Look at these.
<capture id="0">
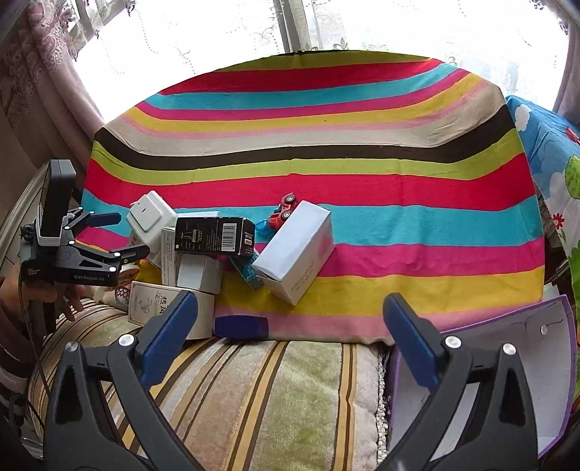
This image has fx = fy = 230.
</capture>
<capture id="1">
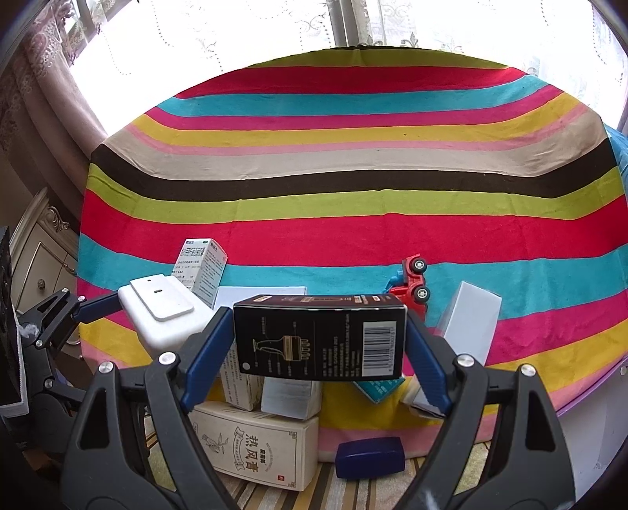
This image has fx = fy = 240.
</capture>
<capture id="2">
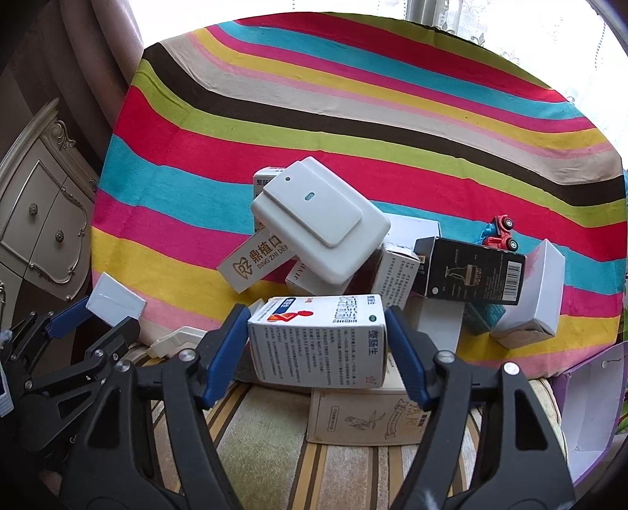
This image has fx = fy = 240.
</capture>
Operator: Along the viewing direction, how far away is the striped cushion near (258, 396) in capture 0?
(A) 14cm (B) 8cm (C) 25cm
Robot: A
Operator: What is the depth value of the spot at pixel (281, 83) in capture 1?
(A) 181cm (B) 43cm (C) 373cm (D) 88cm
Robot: B
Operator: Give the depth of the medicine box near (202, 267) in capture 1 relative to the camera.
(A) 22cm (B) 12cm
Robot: A
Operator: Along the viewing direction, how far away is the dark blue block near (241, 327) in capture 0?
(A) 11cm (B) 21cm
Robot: B
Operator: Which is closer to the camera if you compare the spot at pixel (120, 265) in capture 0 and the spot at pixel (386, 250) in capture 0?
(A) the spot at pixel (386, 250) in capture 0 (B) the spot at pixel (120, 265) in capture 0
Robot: B
